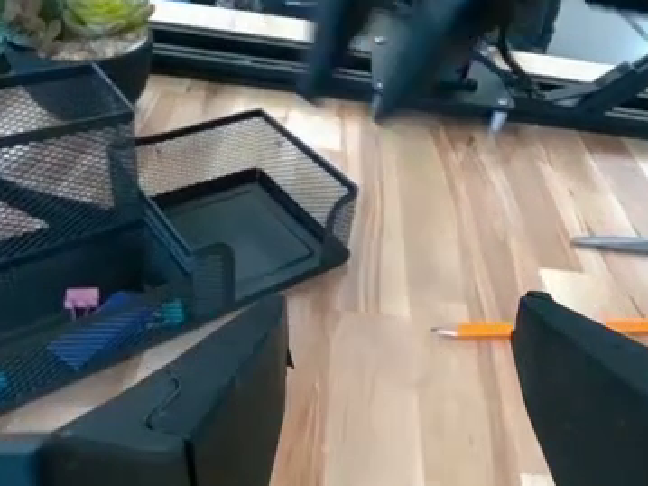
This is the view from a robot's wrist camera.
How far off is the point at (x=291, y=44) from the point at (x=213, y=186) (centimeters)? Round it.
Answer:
Approx. 22 cm.
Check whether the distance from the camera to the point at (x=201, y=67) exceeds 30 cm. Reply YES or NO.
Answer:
YES.
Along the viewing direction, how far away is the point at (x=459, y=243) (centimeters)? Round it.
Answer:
Approx. 38 cm.
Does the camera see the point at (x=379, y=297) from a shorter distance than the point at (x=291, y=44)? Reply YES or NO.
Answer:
YES.
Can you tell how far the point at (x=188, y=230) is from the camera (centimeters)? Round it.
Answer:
Approx. 35 cm.
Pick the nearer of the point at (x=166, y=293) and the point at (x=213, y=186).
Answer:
The point at (x=166, y=293).
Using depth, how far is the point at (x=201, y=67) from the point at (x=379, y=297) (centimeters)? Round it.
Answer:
Approx. 28 cm.
